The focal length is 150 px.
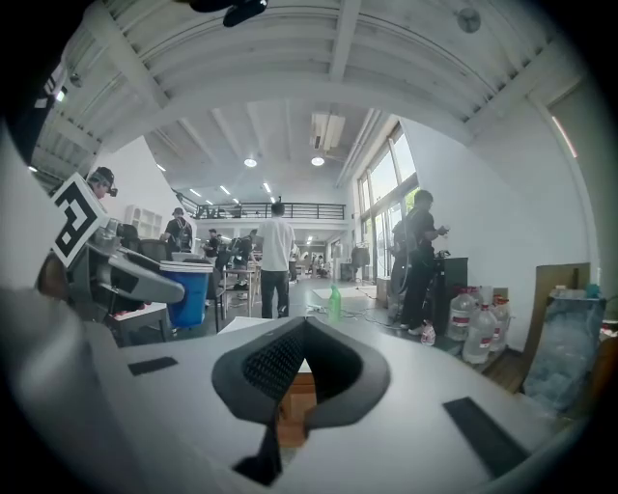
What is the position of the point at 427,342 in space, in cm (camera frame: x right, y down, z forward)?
(115.0, 92.9, 101.5)

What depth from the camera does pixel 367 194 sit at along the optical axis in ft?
17.218

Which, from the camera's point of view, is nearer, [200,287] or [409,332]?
[200,287]

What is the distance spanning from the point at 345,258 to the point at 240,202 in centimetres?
567.9

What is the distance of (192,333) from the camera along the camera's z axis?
4.084 ft

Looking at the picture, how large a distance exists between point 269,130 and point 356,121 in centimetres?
315.4

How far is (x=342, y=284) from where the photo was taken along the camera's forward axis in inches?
192.77

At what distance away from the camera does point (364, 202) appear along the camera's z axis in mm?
5529

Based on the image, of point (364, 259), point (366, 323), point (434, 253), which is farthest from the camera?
point (364, 259)

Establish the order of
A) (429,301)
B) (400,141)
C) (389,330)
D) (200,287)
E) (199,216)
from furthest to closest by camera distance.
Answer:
1. (199,216)
2. (400,141)
3. (389,330)
4. (429,301)
5. (200,287)

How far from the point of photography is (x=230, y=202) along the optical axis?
667.5 centimetres

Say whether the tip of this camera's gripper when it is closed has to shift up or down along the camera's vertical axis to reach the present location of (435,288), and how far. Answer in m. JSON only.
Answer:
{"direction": "down", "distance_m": 0.352}

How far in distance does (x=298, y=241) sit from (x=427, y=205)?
5.602 metres

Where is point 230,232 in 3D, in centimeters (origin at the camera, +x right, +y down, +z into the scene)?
(-353.4, -62.1, 621.4)

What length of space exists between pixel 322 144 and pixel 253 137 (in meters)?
2.737

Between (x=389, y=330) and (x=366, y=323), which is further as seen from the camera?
(x=366, y=323)

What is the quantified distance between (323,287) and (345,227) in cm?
317.7

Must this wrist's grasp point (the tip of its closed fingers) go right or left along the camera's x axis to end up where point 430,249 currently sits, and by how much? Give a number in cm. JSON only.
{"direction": "right", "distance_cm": 132.8}

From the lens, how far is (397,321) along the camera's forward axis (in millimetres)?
1616

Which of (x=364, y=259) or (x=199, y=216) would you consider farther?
(x=199, y=216)

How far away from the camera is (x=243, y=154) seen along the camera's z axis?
574.9 cm

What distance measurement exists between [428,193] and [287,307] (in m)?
2.017

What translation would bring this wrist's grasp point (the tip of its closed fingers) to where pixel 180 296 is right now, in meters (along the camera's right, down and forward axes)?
(-0.137, 0.005, 0.023)

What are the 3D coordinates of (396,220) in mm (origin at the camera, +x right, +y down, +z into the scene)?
(2412, -685, 3588)

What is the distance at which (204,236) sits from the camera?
6.176 metres

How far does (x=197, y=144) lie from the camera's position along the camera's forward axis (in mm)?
4352

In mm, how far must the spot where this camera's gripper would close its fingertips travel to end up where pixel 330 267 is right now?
6483
